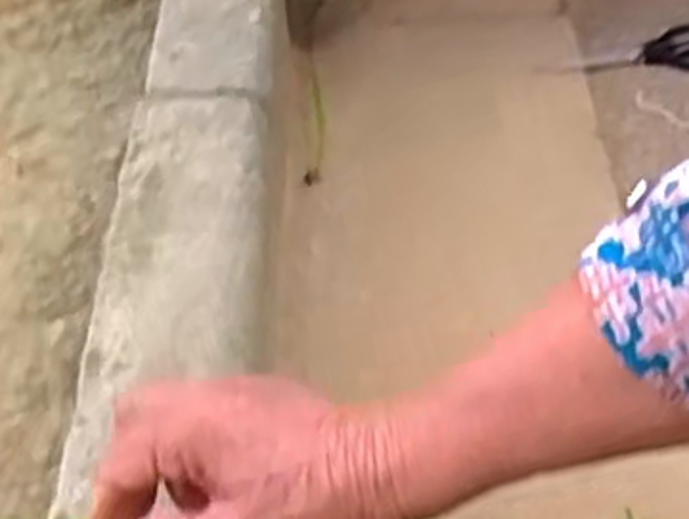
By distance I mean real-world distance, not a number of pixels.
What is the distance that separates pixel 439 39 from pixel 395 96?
0.12m

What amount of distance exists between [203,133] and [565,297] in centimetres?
43.1

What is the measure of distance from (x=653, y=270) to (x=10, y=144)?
0.65 metres

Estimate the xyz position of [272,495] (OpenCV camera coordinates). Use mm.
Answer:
(-25, 80, 414)

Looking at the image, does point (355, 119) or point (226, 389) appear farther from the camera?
point (355, 119)

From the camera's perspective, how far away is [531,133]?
1.00m

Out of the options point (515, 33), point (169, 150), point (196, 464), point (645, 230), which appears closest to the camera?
point (645, 230)

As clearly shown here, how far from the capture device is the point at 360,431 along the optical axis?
41.7 centimetres

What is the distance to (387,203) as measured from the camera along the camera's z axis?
0.96 m

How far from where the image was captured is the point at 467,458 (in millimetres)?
399

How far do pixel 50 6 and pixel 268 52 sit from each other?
0.31m

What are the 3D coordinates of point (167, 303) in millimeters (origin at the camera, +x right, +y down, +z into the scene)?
(-97, 24, 661)

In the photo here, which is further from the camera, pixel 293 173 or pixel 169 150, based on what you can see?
pixel 293 173

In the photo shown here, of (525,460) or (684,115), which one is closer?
(525,460)

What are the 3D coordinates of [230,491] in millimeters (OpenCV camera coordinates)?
(-40, 81, 425)

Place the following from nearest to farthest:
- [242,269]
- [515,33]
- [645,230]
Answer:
[645,230], [242,269], [515,33]

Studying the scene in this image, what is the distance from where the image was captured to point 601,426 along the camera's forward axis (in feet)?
1.28

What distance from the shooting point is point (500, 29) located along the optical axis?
112.2 centimetres

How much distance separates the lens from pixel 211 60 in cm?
84.7

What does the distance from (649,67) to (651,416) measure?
2.352 feet

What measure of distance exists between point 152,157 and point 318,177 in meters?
0.23

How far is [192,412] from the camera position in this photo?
1.402 ft

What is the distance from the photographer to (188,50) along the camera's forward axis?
84.9 cm
